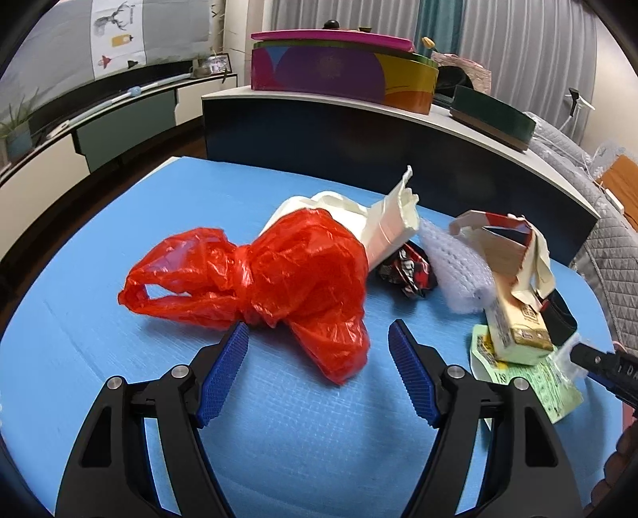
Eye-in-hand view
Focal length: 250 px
1. Guess how far the red plastic bag @ (278, 275) is from the lens.
1: 192 mm
2: 109 mm
3: 337 mm
4: 62 mm
2
2. how far away is the blue tabletop @ (119, 247) from the camera in this shot
1: 181 mm
2: 50 mm
3: 118 mm
4: 77 mm
1
3. Order the spot at pixel (147, 391) and the spot at pixel (357, 110) by distance to the camera: which is closest?
1: the spot at pixel (147, 391)
2: the spot at pixel (357, 110)
1
